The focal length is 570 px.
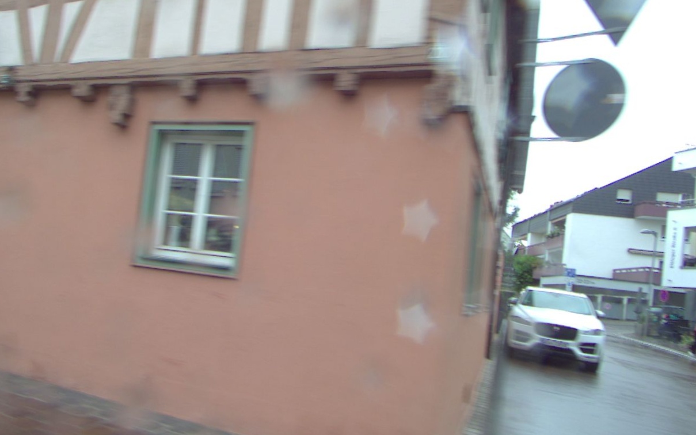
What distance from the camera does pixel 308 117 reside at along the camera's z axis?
15.7 ft

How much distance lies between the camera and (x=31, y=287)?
5.36 meters

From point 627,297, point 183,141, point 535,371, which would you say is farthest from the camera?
point 627,297

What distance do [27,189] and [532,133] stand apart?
4.81 m

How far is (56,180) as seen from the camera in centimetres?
542

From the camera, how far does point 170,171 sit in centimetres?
531

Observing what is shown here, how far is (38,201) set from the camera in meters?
5.49

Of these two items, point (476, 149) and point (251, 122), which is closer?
point (251, 122)

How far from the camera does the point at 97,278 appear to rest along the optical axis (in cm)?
517

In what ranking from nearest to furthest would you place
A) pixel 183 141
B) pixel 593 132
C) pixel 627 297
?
pixel 593 132 < pixel 183 141 < pixel 627 297

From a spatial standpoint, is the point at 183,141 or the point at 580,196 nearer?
the point at 183,141

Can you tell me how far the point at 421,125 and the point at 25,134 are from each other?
160 inches

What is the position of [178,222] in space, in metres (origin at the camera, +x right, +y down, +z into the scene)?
(-1.65, 0.05, 5.38)

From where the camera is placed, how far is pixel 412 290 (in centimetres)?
440

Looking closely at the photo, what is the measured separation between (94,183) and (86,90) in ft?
2.84

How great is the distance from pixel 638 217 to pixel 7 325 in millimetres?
53059

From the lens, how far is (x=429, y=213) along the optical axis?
446cm

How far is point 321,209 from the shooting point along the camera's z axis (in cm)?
467

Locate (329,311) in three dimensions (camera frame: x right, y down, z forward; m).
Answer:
(-0.15, 0.72, 4.53)

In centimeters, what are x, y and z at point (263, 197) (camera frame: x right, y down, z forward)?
(-72, -16, 482)

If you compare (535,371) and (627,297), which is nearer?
(535,371)

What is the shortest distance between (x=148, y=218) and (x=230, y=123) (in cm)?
116

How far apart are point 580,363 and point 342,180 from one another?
11.3 metres
